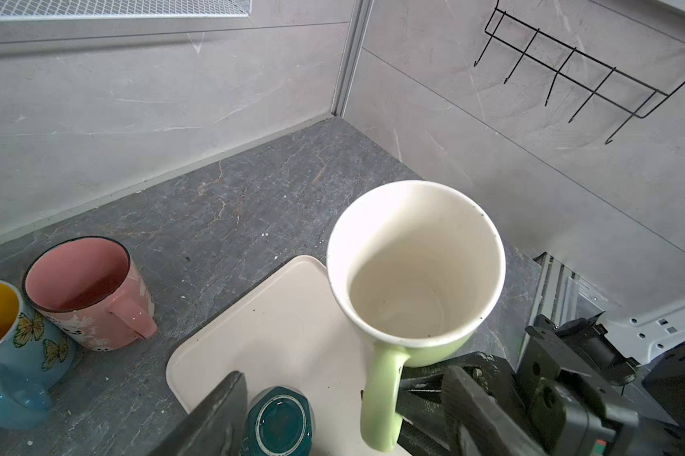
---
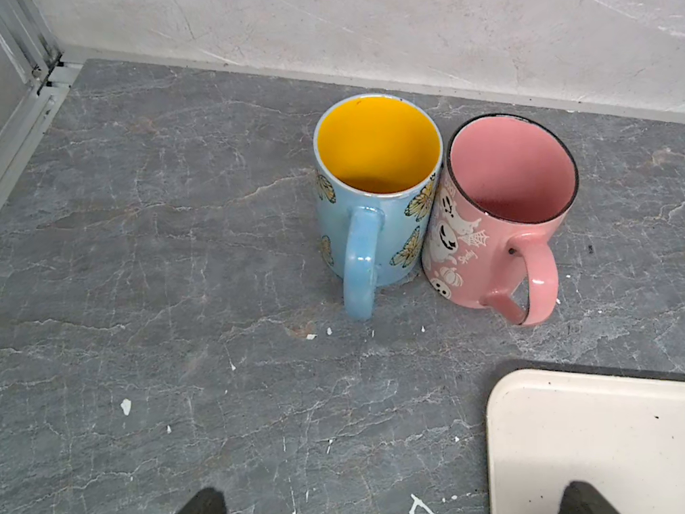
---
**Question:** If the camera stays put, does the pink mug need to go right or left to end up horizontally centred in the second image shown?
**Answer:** Left

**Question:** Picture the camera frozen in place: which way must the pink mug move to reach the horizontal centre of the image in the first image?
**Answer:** Right

